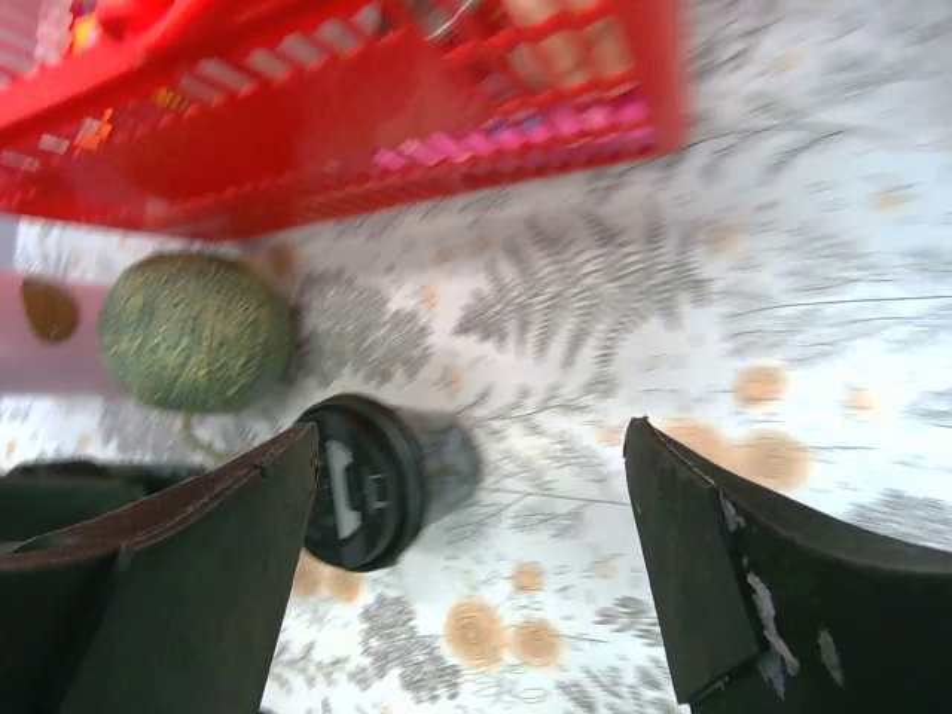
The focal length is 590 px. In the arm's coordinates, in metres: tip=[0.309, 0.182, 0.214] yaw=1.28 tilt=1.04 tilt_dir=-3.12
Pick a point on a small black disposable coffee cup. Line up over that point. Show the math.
Small black disposable coffee cup: at (402, 467)
Going straight down, the gripper lands at: (643, 425)
Gap right in the image ≈ -0.090 m
Gap up in the image ≈ -0.019 m
Image right, in the arm's axes = (cos(yaw), sin(yaw)) = (cos(1.28), sin(1.28)) = (0.287, 0.958)
Image up, in the arm's axes = (-sin(yaw), cos(yaw)) = (-0.958, 0.287)
Move = gap right × image right + gap up × image up = -0.090 × (0.287, 0.958) + (-0.019) × (-0.958, 0.287) = (-0.008, -0.092) m
New position = tip + move = (0.309, 0.182) + (-0.008, -0.092) = (0.301, 0.090) m
Distance to move = √((-0.008)² + (-0.092)²) = 0.092 m
Lined up before moving (within 0.02 m)? 0.092 ≥ 0.02, so no
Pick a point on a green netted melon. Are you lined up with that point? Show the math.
Green netted melon: at (197, 333)
Going straight down, the gripper lands at: (643, 425)
Gap right in the image ≈ -0.242 m
Gap up in the image ≈ 0.055 m
Image right, in the arm's axes = (cos(yaw), sin(yaw)) = (cos(1.28), sin(1.28)) = (0.287, 0.958)
Image up, in the arm's axes = (-sin(yaw), cos(yaw)) = (-0.958, 0.287)
Move = gap right × image right + gap up × image up = -0.242 × (0.287, 0.958) + 0.055 × (-0.958, 0.287) = (-0.122, -0.216) m
New position = tip + move = (0.309, 0.182) + (-0.122, -0.216) = (0.187, -0.034) m
Distance to move = √((-0.122)² + (-0.216)²) = 0.248 m
Lined up (within 0.02 m)? 0.248 ≥ 0.02, so no
